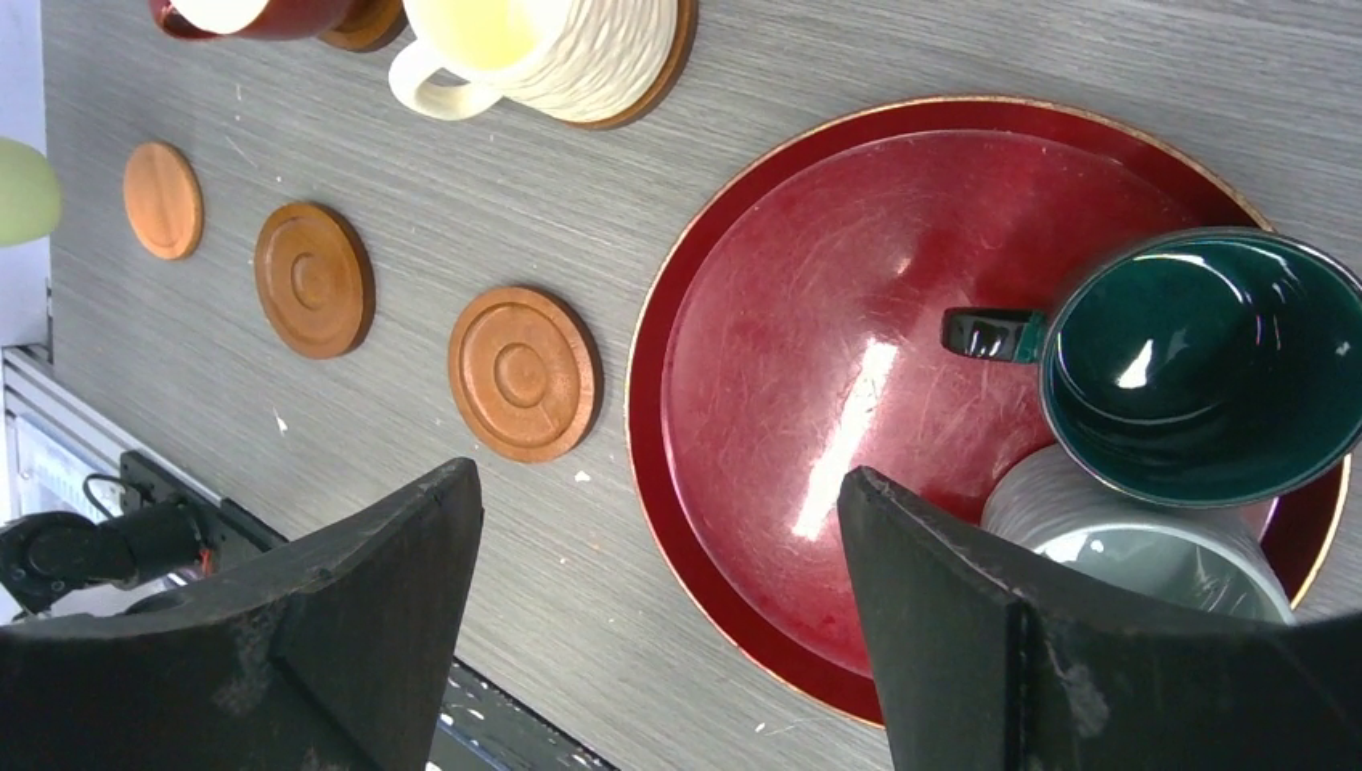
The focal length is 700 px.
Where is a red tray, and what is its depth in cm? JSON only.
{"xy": [938, 201], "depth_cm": 31.2}
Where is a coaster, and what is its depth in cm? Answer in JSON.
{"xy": [522, 346], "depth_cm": 42.2}
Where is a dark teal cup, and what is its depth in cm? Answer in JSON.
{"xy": [1194, 352], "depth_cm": 27.7}
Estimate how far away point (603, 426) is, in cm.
41.8
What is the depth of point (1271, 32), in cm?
25.5
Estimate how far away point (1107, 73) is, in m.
0.278
